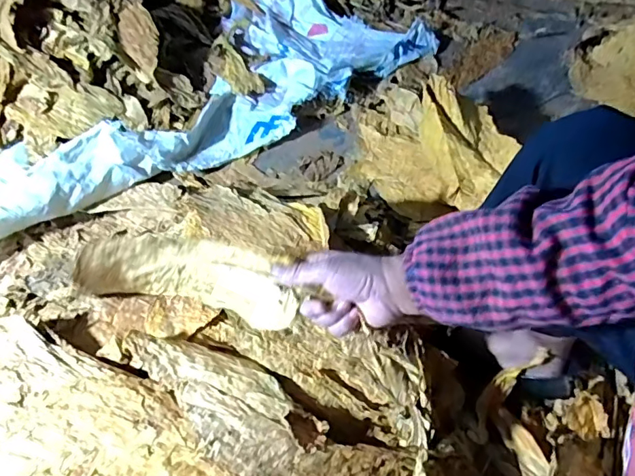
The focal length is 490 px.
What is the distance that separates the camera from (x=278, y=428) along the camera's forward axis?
1.833 ft

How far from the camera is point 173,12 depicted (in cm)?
109.7

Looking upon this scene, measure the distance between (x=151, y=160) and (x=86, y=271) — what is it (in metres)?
0.361

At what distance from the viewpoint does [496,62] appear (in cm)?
111.1

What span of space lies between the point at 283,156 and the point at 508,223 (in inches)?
25.85

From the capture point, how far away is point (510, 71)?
43.23 inches

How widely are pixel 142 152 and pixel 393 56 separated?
0.584 metres

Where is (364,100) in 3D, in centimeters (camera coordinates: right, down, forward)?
(9.8, -29.0, 103.2)

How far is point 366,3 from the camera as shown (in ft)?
3.813

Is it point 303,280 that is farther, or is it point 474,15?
point 474,15

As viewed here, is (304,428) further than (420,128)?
No

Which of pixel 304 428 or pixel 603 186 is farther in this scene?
pixel 304 428

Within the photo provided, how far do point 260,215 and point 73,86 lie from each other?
0.544 meters

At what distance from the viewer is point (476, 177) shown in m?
0.809

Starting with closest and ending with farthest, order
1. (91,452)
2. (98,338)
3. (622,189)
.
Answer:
(622,189) → (91,452) → (98,338)

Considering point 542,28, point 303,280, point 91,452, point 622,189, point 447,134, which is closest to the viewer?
point 622,189

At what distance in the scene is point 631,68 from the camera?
0.971 meters

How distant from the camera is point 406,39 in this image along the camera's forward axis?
1.093 m

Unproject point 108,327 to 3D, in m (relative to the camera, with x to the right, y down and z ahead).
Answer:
(-0.286, 0.122, 0.669)

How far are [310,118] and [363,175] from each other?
17.3cm

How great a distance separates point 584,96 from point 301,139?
0.616 metres

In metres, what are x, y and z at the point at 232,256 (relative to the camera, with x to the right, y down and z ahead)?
(-0.091, 0.019, 0.523)

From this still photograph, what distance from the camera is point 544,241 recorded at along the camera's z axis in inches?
14.31
